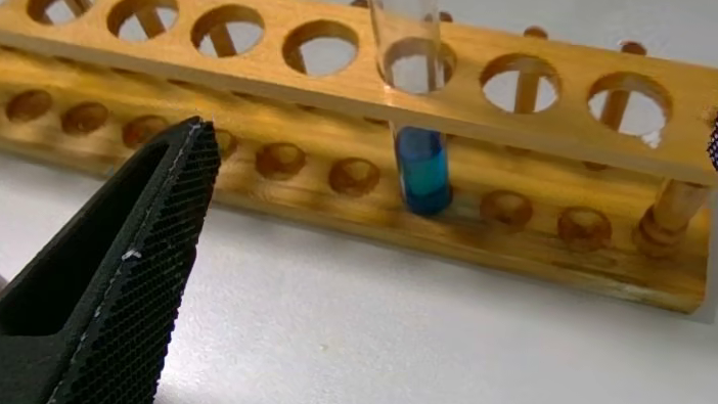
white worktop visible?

Yep

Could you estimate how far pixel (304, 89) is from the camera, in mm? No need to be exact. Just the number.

188

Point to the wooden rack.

(244, 89)

